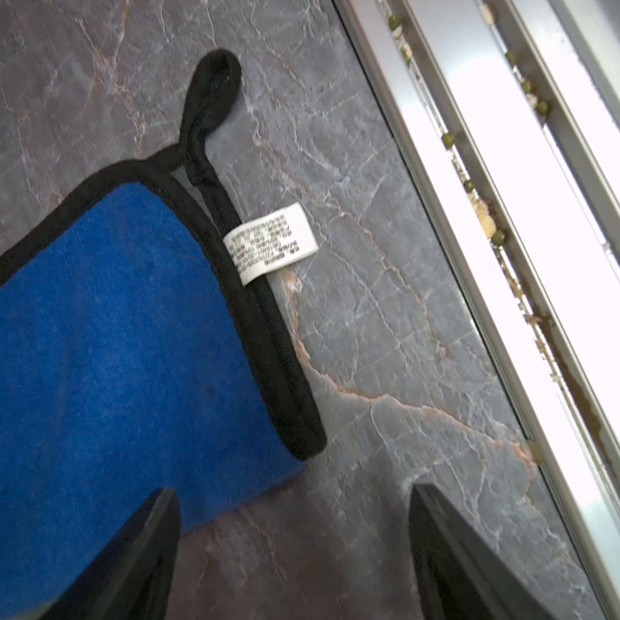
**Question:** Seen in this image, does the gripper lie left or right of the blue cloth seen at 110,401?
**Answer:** right

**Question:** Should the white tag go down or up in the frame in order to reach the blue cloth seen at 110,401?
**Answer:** down

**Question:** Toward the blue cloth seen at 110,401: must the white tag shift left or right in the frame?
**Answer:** left

